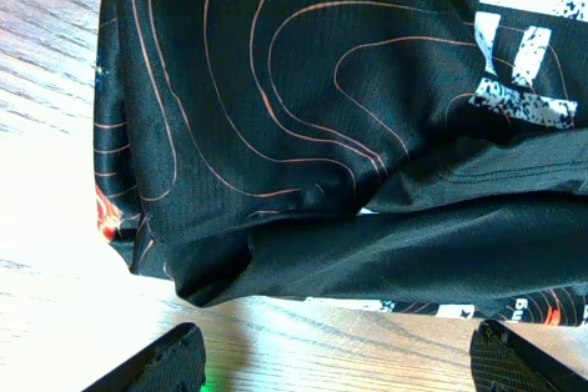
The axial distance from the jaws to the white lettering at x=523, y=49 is 10 cm.
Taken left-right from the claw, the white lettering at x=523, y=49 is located 7 cm to the right.
